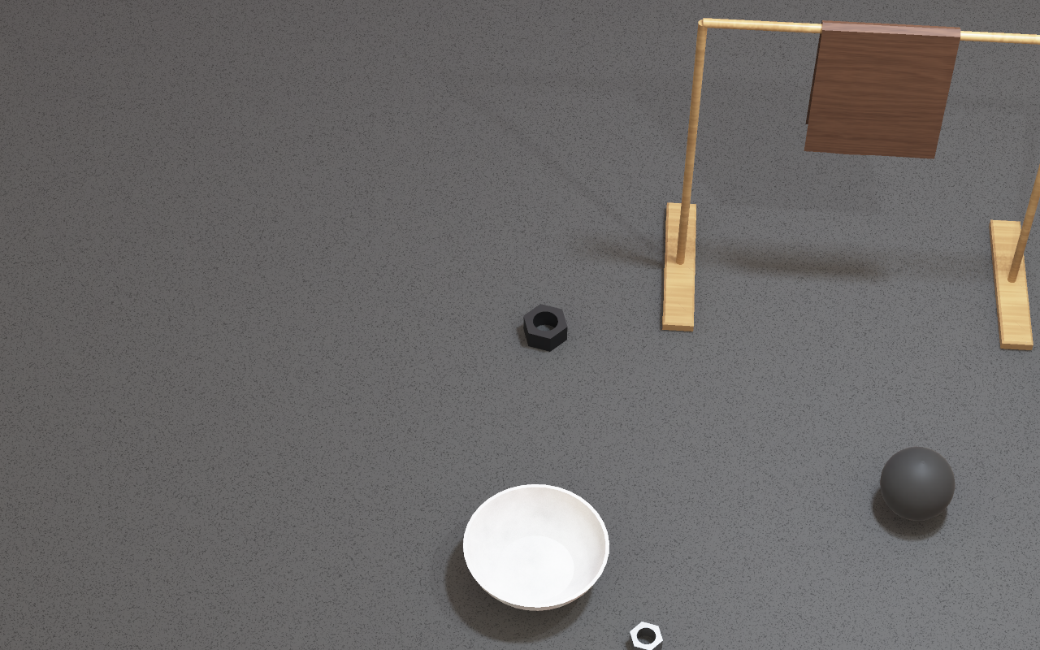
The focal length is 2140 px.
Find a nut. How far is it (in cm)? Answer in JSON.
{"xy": [545, 318], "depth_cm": 208.3}
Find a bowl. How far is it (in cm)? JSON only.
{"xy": [535, 547], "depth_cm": 192.3}
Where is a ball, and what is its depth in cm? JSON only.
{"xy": [917, 483], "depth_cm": 190.0}
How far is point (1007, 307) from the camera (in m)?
2.091
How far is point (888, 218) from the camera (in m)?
2.180
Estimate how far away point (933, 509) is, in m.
1.909
